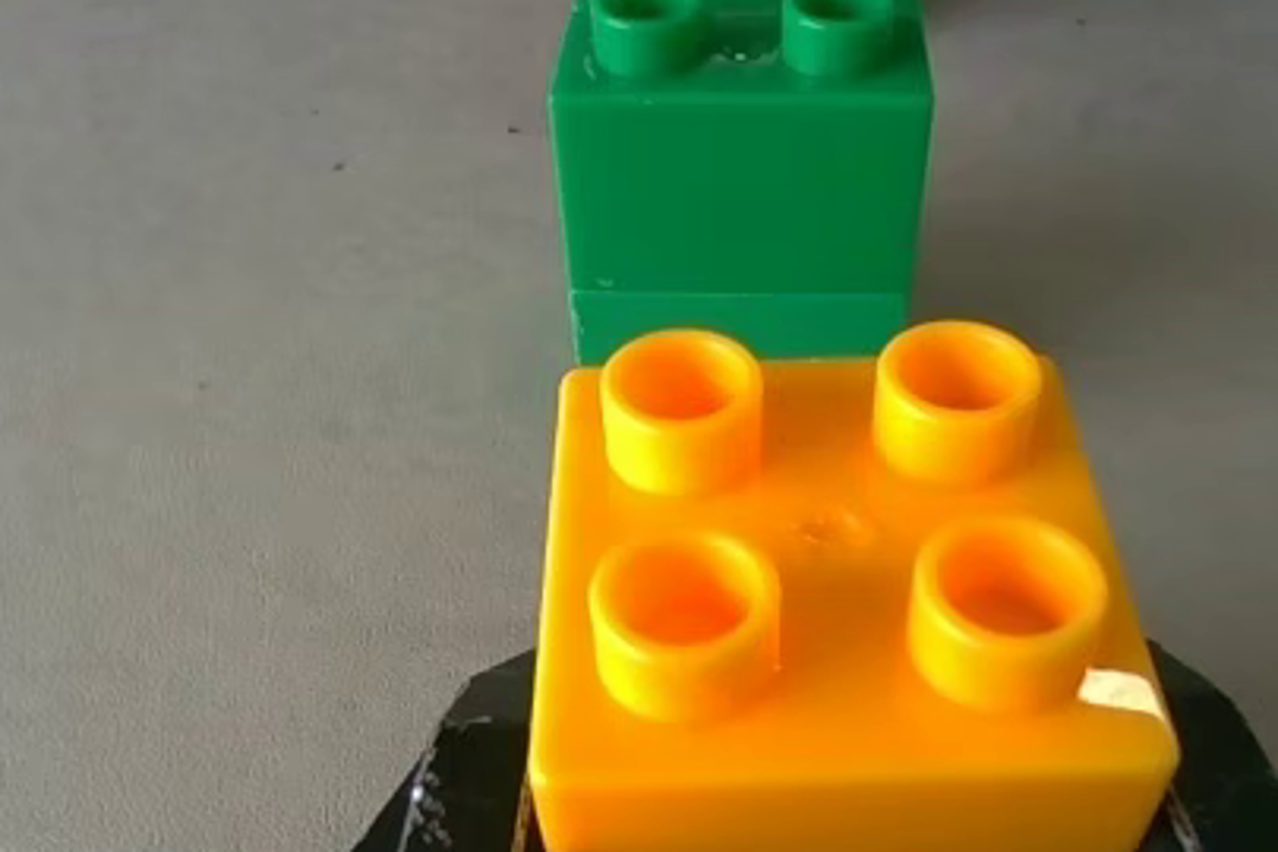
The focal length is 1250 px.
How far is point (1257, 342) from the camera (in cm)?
13.4
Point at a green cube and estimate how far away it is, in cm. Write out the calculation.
Pixel: (736, 143)
Edges: (554, 134), (929, 123)
Size in pixels = sqrt((929 - 554)^2 + (134 - 123)^2) = 375 px
True size ≈ 3.1 cm
Depth = focal length * true size / size in pixels = 1250 * 3.1 / 375 = 10.3 cm
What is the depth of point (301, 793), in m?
0.102
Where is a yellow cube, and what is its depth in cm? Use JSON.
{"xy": [840, 711], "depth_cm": 6.5}
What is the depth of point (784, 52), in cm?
10.6
